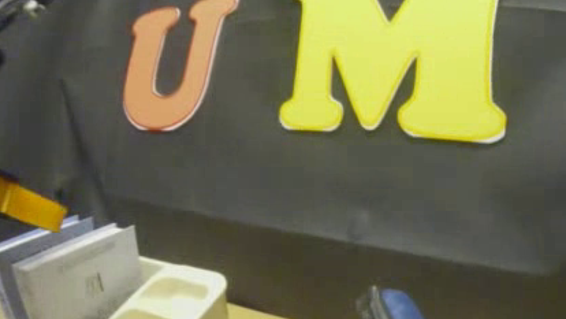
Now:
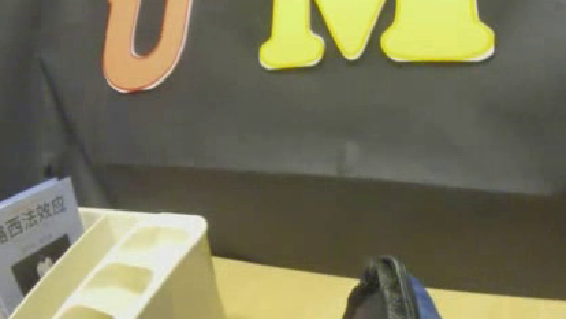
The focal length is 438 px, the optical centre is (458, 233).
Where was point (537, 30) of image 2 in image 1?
[547, 114]
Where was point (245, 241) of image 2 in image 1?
[255, 293]
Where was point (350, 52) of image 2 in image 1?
[368, 122]
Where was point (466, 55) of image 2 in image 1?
[478, 136]
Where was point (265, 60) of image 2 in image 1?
[285, 120]
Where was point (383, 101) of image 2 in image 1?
[396, 173]
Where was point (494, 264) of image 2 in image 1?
out of view
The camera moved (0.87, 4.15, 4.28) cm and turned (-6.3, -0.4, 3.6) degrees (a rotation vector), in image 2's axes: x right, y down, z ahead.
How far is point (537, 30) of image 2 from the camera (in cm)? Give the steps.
Match in image 1: (547, 114)
Lens distortion: too large to triangulate
Depth by eye: about 46.5 cm
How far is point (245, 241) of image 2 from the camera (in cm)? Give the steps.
Match in image 1: (255, 293)
Lens distortion: too large to triangulate
Depth by eye: about 70.6 cm
